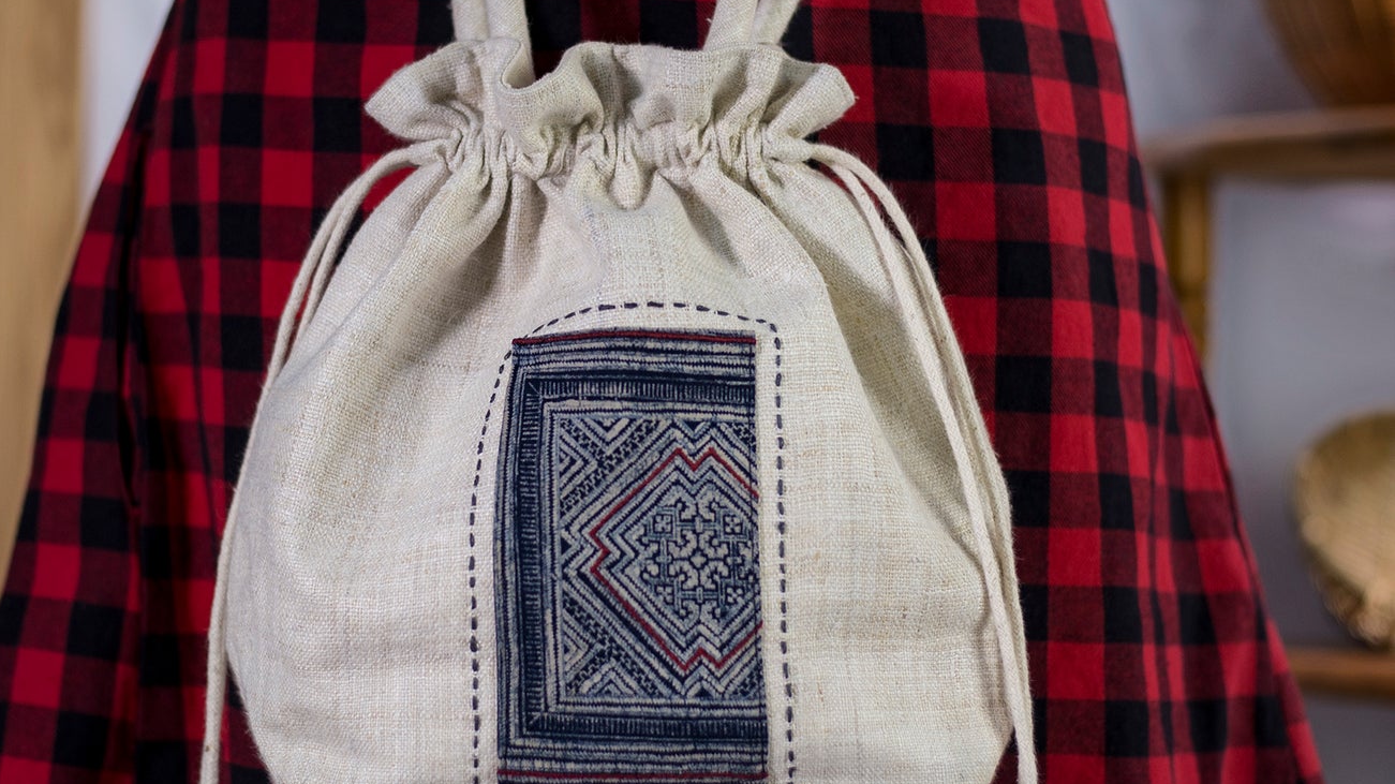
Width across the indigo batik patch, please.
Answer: 8.4 cm.
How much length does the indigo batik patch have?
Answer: 14.6 cm.
